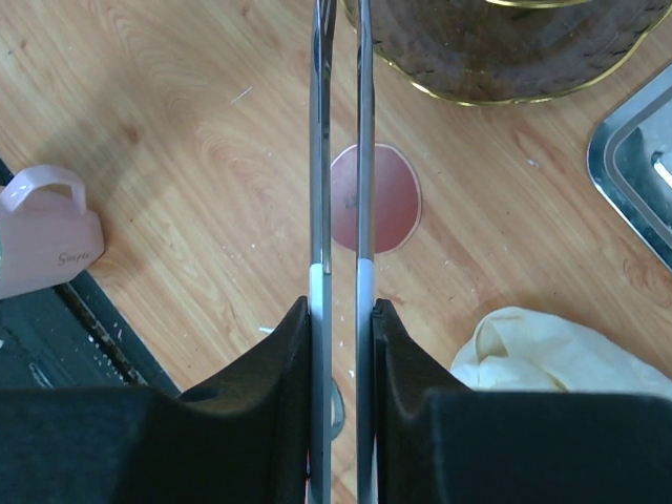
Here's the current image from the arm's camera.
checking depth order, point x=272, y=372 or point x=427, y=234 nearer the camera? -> point x=272, y=372
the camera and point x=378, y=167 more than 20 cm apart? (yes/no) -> yes
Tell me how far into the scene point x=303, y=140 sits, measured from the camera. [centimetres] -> 36.5 cm
